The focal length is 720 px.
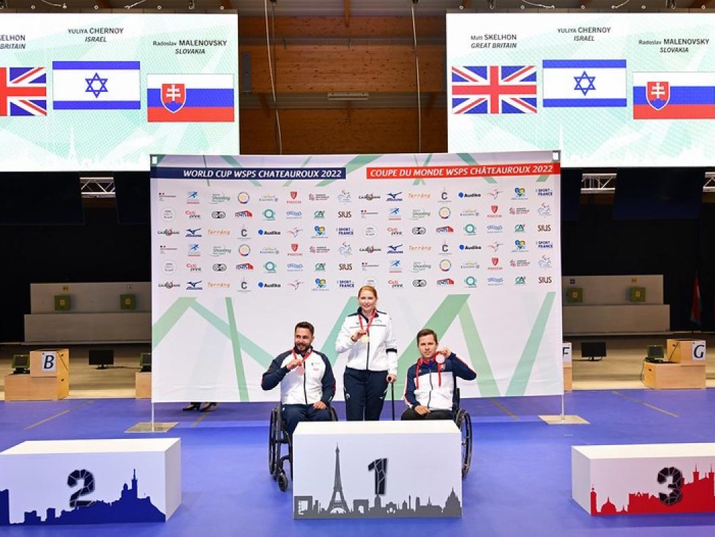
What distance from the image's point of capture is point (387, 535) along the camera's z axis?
3.87 meters

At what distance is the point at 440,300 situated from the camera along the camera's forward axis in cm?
722

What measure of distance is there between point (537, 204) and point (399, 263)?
1502mm

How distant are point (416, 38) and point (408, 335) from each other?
516 cm

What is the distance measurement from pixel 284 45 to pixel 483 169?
13.5 feet

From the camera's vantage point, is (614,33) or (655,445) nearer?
(655,445)

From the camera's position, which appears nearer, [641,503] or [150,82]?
[641,503]

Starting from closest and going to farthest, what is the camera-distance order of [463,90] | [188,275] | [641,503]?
1. [641,503]
2. [188,275]
3. [463,90]

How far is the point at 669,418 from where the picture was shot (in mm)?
7168

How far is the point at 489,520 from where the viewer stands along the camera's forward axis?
415cm

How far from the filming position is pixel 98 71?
820cm

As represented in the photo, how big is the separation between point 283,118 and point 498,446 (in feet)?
25.2

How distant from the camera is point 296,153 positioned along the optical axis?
40.3 ft

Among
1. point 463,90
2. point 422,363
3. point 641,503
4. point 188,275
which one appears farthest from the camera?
point 463,90

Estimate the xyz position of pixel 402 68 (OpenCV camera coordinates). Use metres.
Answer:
(0.62, -2.78, 10.04)

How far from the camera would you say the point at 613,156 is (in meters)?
8.38

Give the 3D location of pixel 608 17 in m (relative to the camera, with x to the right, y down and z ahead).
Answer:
(2.92, -2.92, 8.41)

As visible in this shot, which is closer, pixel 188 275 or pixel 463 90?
pixel 188 275

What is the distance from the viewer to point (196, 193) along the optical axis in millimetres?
7094

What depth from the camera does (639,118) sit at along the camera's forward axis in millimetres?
8408

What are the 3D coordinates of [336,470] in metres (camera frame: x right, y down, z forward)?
(-0.12, 1.15, 4.11)

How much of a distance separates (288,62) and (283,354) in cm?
590

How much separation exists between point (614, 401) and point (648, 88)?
143 inches
